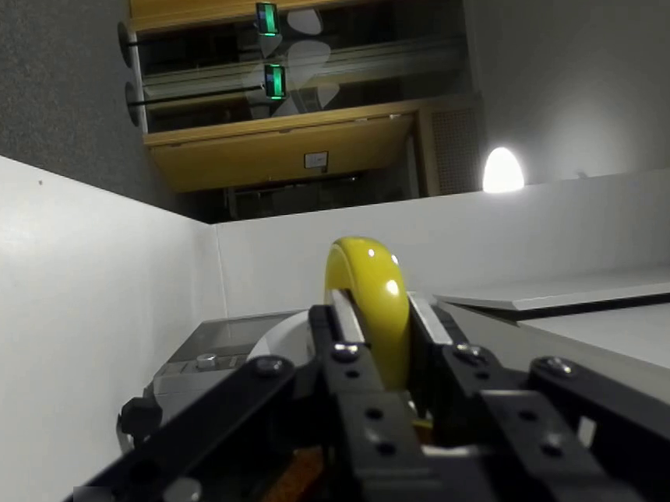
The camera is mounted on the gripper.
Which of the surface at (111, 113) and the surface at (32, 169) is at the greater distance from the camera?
surface at (111, 113)
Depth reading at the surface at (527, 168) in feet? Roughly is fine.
12
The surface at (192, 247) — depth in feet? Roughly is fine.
4
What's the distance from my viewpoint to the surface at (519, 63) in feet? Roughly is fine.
12
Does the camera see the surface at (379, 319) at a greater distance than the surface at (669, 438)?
yes
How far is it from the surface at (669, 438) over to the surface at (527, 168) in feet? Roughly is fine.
12
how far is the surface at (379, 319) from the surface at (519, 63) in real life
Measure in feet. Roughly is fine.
12
